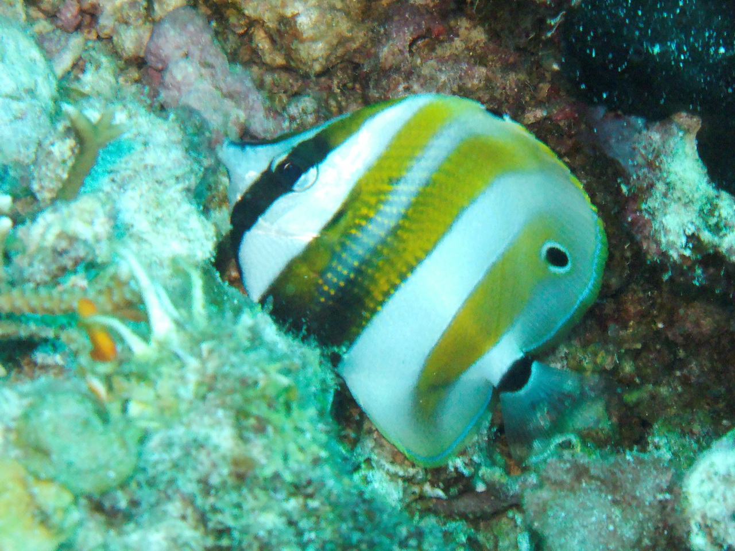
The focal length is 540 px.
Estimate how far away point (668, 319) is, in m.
0.21
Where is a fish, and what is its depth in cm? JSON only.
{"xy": [424, 264], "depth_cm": 16.9}
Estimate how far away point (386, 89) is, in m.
0.22
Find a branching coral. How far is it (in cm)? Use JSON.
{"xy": [86, 146], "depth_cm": 18.4}
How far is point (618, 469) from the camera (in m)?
0.21
